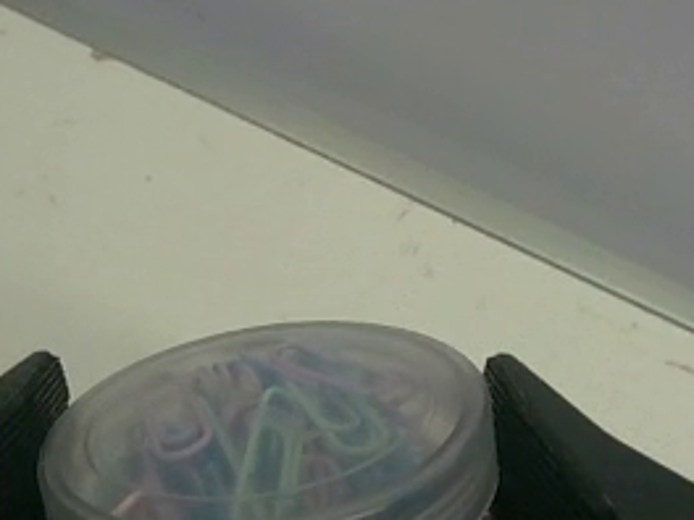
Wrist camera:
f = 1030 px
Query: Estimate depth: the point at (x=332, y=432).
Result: Roughly 0.120 metres.
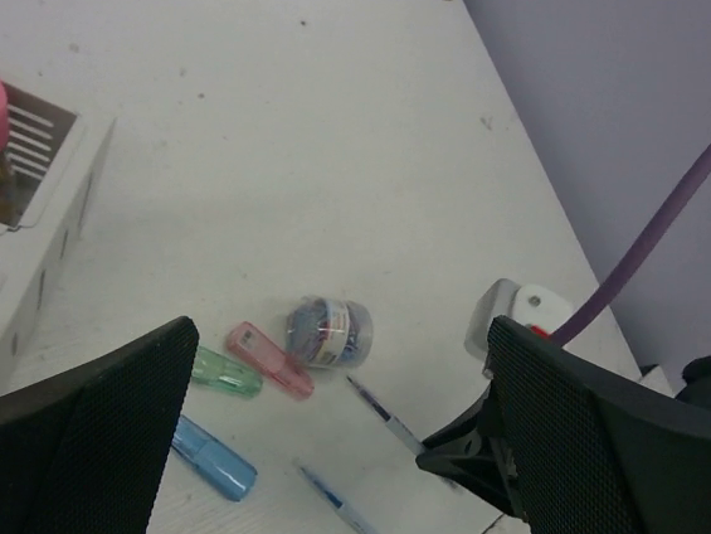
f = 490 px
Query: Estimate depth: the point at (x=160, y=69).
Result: Roughly 0.452 metres.
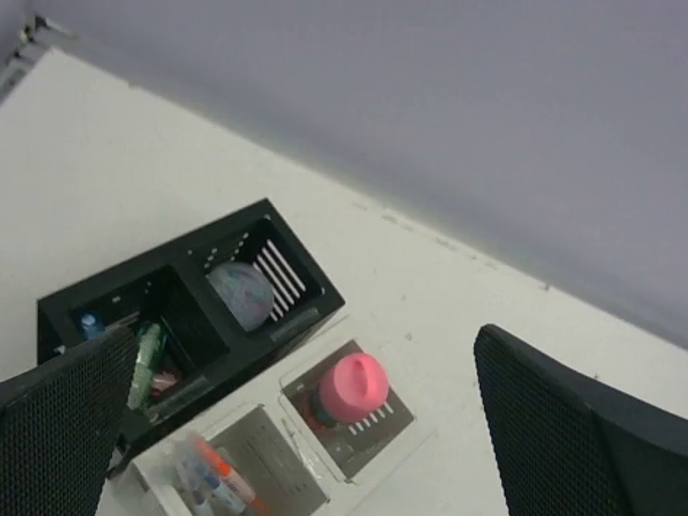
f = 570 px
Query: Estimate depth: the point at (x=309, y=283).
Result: Roughly 0.441 metres.
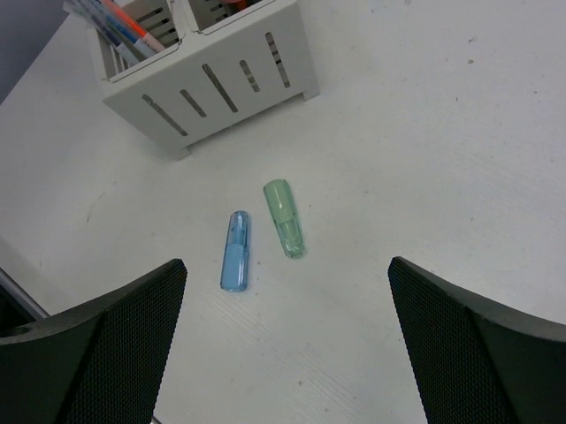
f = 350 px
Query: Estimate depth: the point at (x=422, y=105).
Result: Roughly 0.367 metres.
